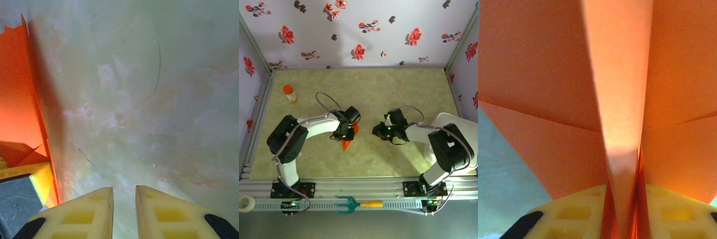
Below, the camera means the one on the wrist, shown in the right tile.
left/right shift for the paper plane at pixel column 554, row 89:
Left by 2.7 cm.
gripper-frame vertical shift to the paper plane at pixel column 554, row 89:
Up by 4.6 cm.
range to the paper plane at pixel column 554, row 89:
7.4 cm.
